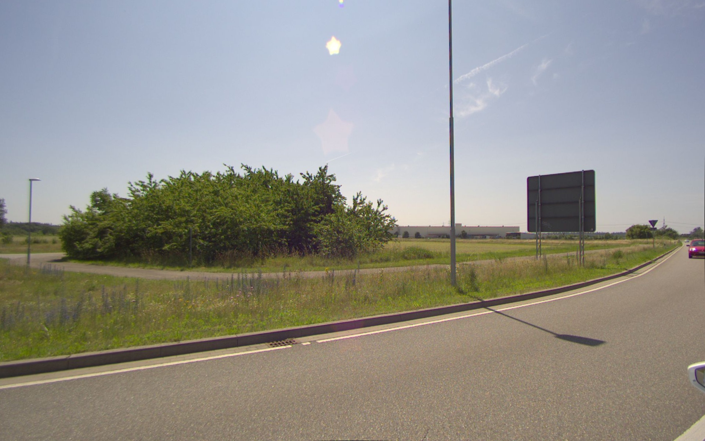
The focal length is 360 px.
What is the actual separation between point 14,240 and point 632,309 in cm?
6980

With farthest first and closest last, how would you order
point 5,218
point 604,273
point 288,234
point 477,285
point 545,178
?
1. point 5,218
2. point 288,234
3. point 545,178
4. point 604,273
5. point 477,285

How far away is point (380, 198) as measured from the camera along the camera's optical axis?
2802 cm

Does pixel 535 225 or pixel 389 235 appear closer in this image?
pixel 535 225

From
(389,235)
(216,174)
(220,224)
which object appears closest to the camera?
(220,224)

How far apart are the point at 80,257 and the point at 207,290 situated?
82.7ft

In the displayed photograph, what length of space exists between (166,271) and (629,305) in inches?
738

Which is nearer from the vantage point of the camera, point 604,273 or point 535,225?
point 604,273

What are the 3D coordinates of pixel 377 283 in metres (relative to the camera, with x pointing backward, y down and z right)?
(-10.31, 1.64, 0.63)

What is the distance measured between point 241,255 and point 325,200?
10184 mm

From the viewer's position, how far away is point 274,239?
81.7ft

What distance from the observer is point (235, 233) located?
967 inches

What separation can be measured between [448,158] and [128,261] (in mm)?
23720

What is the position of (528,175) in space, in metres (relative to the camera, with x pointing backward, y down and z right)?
(-20.40, -2.59, 9.78)

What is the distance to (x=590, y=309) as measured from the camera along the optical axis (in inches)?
296

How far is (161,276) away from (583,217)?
2043 centimetres

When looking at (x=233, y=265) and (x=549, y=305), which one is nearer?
(x=549, y=305)

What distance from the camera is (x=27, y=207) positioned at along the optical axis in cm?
2090

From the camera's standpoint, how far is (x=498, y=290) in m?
9.43

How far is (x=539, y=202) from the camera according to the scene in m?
19.9

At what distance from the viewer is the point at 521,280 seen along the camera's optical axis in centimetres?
1107

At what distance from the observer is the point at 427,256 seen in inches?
935

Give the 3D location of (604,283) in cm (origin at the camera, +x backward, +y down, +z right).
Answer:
(-1132, 183, 780)
